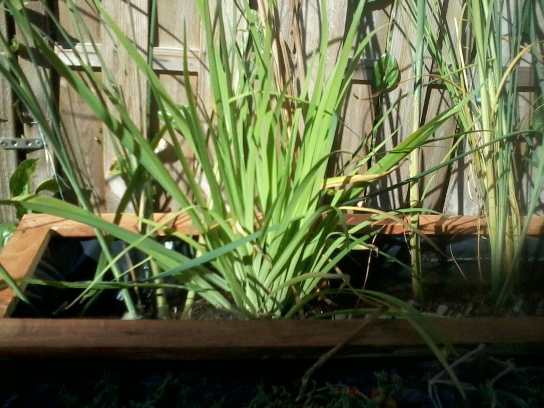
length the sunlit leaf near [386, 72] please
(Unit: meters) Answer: 0.1m
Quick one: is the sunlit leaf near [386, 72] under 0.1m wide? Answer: yes
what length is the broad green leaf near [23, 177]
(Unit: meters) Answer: 0.1m
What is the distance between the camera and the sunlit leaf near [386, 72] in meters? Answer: 1.9m
